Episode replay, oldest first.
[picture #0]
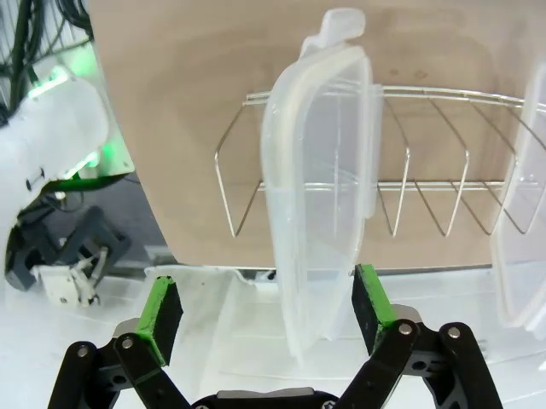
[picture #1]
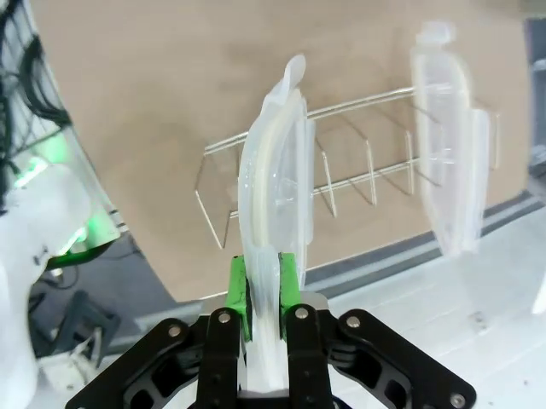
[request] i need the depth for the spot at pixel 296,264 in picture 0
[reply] ~5.1 inches
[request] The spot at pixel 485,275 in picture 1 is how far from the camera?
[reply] ~51.9 inches
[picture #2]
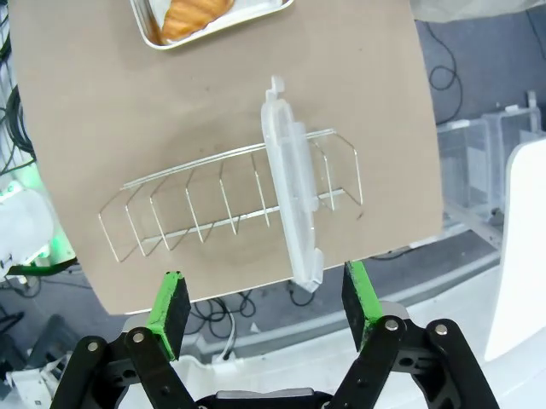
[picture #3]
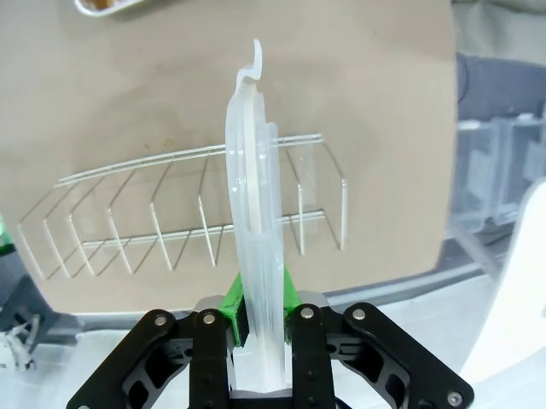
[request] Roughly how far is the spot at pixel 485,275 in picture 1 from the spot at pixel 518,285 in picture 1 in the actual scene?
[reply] ~7.8 inches
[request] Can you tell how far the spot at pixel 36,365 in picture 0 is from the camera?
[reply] ~49.8 inches
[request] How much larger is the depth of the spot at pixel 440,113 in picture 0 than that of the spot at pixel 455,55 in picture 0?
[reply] ~1.2 inches
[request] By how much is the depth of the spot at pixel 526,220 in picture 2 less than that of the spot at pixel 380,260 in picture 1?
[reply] 44.2 inches
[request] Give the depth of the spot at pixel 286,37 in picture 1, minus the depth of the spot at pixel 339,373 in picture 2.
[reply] -40.2 inches
